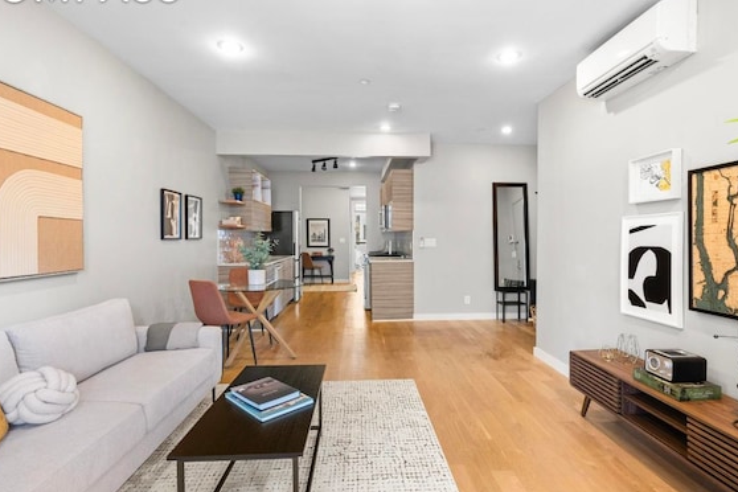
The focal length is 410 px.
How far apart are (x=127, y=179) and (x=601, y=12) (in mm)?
3580

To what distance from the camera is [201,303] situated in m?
3.83

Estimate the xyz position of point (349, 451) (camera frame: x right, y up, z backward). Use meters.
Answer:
(-0.11, -1.18, -2.34)

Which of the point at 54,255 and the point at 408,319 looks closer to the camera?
the point at 54,255

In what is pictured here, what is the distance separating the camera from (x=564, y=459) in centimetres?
223

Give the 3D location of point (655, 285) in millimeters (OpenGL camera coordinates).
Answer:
(1779, -242, -2463)

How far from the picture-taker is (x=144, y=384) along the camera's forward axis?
2247mm

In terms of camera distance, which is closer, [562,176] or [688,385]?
[688,385]

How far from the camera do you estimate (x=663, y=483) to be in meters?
1.99

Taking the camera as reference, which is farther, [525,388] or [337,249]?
[337,249]

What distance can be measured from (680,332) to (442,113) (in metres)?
3.11

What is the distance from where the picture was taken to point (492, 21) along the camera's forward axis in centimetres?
260

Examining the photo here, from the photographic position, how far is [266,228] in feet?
24.0

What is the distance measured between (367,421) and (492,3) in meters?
2.72

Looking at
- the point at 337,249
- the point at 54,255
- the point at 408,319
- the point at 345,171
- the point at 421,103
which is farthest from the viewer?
the point at 337,249

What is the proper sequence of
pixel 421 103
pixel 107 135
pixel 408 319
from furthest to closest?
pixel 408 319 > pixel 421 103 > pixel 107 135

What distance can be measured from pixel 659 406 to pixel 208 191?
192 inches

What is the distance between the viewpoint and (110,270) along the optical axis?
313cm

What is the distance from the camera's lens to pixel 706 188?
2086 mm

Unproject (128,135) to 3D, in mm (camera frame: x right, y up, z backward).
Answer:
(-1934, 891, -3391)

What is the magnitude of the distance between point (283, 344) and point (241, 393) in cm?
239

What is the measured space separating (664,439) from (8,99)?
3829 millimetres

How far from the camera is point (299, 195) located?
877 centimetres
